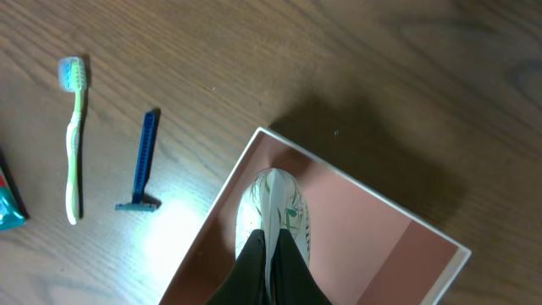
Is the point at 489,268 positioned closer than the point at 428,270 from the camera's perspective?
No

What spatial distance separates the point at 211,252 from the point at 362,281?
176 millimetres

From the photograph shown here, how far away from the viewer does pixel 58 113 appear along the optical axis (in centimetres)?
31.8

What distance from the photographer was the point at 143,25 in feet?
0.992

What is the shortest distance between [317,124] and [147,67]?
199 mm

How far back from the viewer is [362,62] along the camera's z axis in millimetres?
290

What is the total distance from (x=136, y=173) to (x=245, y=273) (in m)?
0.285

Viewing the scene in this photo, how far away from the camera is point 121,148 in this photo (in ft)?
1.036

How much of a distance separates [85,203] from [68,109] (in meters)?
0.112

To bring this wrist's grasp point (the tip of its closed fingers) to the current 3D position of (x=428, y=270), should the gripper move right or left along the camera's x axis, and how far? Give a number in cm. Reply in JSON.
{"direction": "right", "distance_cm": 13.9}

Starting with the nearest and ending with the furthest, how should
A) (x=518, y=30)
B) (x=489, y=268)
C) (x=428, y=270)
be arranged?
(x=428, y=270)
(x=518, y=30)
(x=489, y=268)

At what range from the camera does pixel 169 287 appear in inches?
9.31

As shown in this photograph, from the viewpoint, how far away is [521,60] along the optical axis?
27.9 centimetres

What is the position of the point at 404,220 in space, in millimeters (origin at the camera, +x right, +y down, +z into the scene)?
(149, 76, 301)

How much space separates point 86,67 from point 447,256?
0.408 metres

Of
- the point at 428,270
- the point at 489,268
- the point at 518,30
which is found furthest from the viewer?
the point at 489,268

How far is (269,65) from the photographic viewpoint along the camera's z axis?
0.297m

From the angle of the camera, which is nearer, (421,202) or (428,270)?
(428,270)

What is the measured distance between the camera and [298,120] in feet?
0.984

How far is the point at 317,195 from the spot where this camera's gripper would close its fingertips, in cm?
21.7

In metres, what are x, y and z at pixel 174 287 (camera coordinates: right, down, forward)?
(-0.086, 0.125, 0.251)

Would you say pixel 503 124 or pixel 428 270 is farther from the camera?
pixel 503 124

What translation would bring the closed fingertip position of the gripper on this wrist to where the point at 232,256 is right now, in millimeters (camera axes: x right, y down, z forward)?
(-41, 85, 219)

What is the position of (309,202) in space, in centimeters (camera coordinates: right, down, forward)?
(4.6, 5.7, 30.6)

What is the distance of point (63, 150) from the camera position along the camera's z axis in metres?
0.321

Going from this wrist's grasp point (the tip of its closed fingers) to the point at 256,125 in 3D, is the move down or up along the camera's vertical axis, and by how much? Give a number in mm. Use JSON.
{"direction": "up", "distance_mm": 63}

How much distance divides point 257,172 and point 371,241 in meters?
0.149
